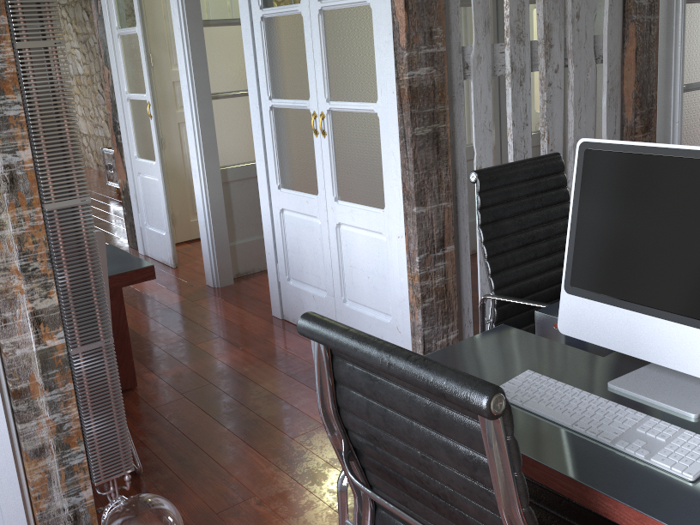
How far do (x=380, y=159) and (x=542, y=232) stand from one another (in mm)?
901

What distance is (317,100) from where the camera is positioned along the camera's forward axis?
341 cm

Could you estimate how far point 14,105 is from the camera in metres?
1.88

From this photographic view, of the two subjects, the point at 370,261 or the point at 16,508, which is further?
the point at 370,261

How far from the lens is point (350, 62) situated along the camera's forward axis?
3176mm

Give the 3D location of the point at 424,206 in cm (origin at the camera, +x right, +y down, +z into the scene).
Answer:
(26, -19, 262)

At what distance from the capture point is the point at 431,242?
2.67 m

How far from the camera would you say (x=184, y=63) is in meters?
4.40

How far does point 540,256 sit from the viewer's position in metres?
2.48

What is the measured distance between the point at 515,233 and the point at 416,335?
56 centimetres

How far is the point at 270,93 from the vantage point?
12.3ft

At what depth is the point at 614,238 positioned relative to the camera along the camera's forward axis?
4.91ft

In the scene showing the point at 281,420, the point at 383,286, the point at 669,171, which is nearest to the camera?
the point at 669,171

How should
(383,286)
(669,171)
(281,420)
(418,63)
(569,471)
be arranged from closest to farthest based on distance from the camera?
(569,471)
(669,171)
(418,63)
(281,420)
(383,286)

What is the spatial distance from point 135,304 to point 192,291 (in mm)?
351

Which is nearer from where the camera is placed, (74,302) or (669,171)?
(669,171)

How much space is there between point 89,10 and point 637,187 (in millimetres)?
8913

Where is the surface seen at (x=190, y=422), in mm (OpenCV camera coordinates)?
(-641, 641, 3113)

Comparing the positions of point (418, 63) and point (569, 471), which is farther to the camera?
point (418, 63)

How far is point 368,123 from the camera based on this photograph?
3175mm

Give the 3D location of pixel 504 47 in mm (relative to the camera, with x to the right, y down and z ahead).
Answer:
(580, -805, 2792)

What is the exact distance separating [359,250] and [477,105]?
0.97 m

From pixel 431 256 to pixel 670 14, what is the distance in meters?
1.68
